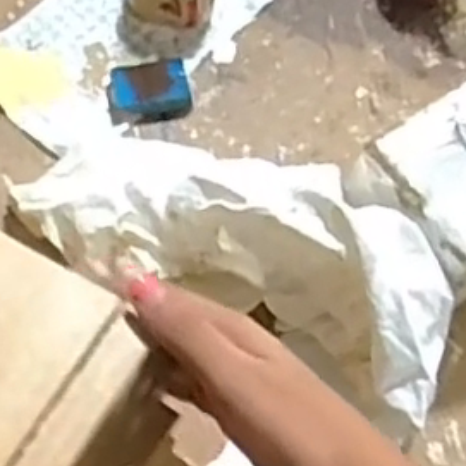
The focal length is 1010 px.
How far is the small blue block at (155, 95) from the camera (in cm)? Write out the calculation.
Edges: (106, 91), (191, 91)
Actual size ~ 6.2 cm
Apparent size = 191 - 106 = 85 px
Depth = focal length * actual size / apparent size = 1010 * 6.2 / 85 = 73.7 cm
